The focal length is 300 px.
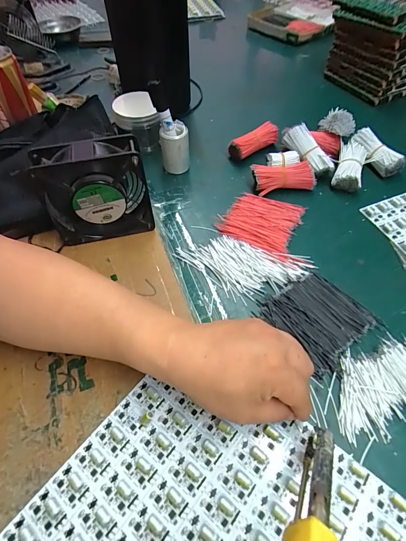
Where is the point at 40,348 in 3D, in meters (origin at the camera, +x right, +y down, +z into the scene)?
(-0.158, 0.076, 0.296)

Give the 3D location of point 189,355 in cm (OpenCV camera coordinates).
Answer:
(-1.1, 6.6, 23.7)

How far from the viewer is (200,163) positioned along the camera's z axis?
0.514m

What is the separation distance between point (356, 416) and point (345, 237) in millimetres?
225

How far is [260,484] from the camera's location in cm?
25.4

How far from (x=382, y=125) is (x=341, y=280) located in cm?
42.7

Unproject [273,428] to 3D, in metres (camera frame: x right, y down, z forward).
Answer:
(0.064, 0.143, 0.275)

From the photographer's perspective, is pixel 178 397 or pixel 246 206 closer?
pixel 178 397

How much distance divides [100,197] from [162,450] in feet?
0.893

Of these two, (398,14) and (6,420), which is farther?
(398,14)

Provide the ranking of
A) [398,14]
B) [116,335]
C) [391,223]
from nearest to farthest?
[116,335] → [391,223] → [398,14]

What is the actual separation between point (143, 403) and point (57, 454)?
0.083 meters

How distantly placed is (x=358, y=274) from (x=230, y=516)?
0.950 feet

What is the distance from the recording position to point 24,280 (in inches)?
10.68

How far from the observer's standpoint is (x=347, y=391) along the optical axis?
0.294 m

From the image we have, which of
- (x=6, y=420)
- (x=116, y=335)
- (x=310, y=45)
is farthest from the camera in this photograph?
(x=310, y=45)

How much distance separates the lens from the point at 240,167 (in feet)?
1.633

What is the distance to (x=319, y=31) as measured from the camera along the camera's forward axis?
74.9cm

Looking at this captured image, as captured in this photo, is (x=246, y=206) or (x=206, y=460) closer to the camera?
(x=206, y=460)

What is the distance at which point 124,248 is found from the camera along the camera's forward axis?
40.8 centimetres

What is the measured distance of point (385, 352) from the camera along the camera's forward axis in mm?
308

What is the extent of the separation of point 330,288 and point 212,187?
0.768ft

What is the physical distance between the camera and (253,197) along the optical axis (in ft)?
1.477
